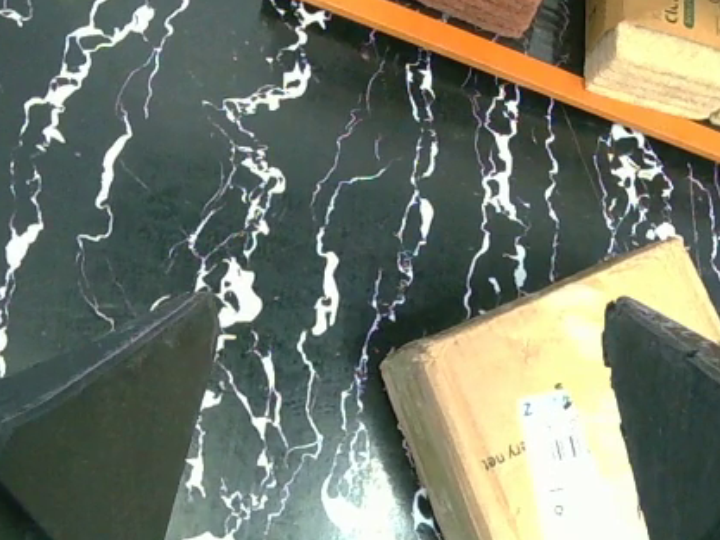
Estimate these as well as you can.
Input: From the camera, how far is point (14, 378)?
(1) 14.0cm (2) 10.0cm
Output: 2
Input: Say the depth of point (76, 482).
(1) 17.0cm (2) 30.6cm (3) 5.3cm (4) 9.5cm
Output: 4
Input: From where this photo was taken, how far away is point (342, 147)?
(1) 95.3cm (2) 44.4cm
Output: 2
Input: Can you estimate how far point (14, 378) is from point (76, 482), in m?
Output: 0.018m.
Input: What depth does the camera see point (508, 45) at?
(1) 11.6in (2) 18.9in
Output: 2
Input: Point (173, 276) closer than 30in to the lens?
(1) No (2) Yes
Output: 2
